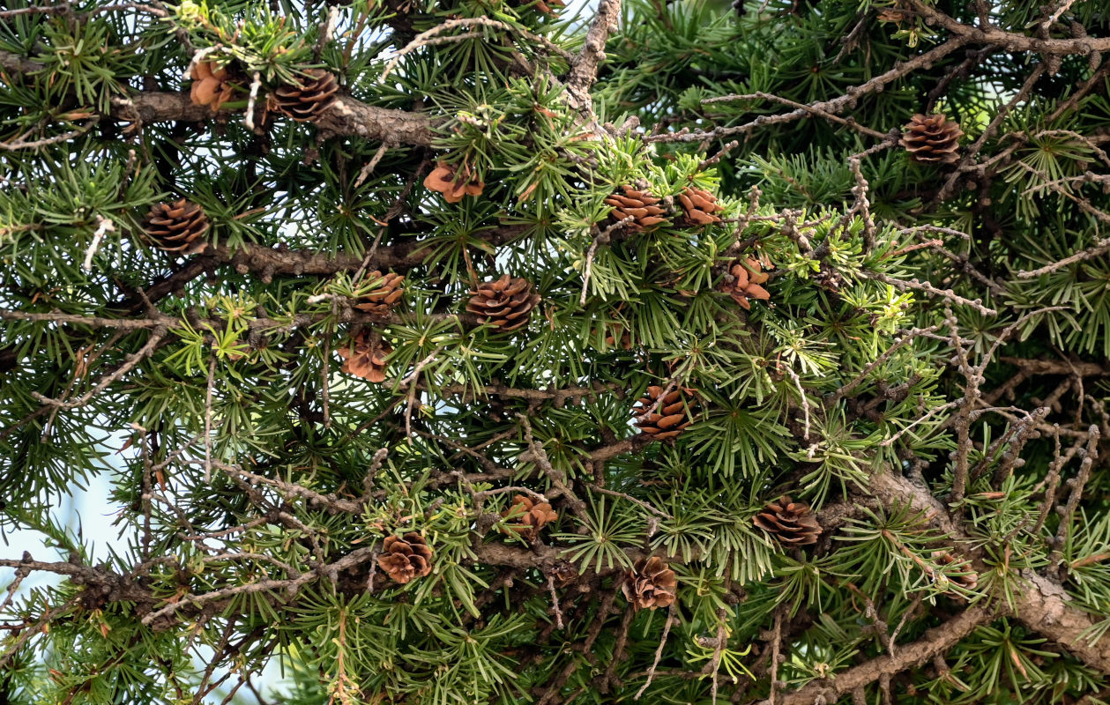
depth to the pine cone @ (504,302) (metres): 0.51
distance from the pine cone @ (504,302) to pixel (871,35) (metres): 0.20
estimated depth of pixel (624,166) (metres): 0.50
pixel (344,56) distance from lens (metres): 0.50
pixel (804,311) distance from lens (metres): 0.55
